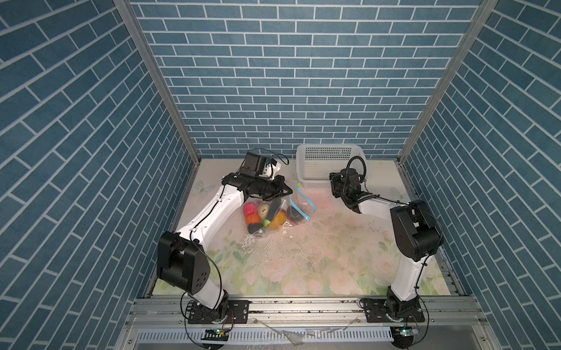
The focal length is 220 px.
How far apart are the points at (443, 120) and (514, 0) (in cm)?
41.0
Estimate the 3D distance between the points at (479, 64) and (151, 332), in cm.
146.0
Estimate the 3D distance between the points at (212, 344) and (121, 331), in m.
0.309
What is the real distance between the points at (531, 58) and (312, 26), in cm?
64.8
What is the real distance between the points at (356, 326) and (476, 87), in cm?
94.5
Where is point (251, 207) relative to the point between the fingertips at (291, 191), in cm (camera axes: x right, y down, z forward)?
-17.9, 7.9, 15.0
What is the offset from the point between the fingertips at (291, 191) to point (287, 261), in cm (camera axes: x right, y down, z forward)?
-1.9, 28.7, 6.3
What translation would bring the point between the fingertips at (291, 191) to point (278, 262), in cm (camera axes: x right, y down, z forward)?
-5.5, 29.0, 5.7
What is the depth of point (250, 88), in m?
0.953
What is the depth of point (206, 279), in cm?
49.0
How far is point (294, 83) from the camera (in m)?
0.923
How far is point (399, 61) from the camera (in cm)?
85.6
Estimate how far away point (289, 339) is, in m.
0.706
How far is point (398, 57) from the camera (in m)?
0.854
